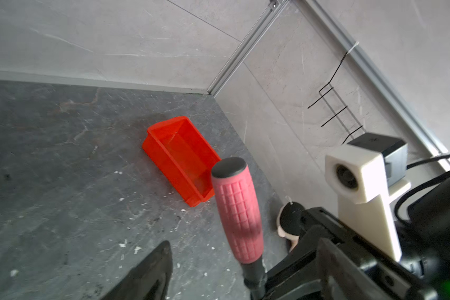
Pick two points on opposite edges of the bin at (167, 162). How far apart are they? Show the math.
Real size: about 13.8 cm
Opposite edges: (164, 175), (206, 141)
Size in the image = sqrt((206 - 164)^2 + (175 - 141)^2) = 54 px
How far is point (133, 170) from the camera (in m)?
0.374
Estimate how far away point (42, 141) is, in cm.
29.8
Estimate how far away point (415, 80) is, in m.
0.498
